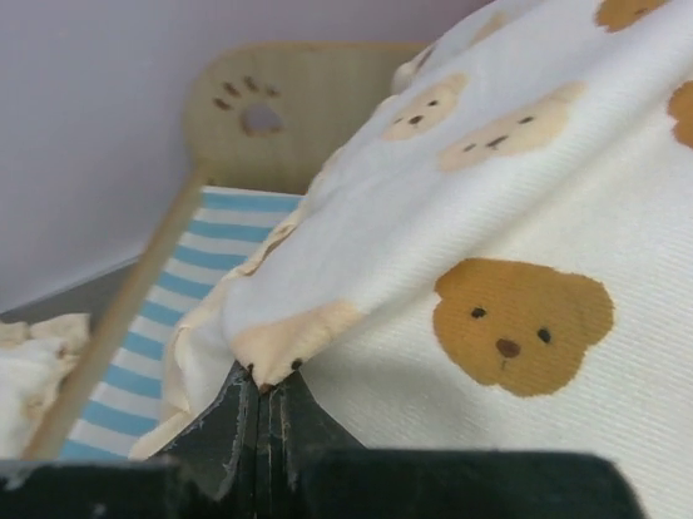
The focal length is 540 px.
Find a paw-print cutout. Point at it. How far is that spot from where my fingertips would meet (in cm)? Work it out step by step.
Where the fingertips would meet: pixel (266, 369), depth ≈ 14.9 cm
Paw-print cutout: pixel (246, 99), depth ≈ 56.1 cm
Ahead = object depth − fingertip depth = 56.1 − 14.9 = 41.2 cm
Right of the fingertips ≈ -3.0 cm
Down from the fingertips ≈ -22.9 cm
Distance = √(ahead² + right² + down²) = √(41.2² + (-3.0)² + (-22.9)²) = 47.2 cm
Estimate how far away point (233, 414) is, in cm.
10.0
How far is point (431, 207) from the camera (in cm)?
14.7
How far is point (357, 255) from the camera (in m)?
0.149
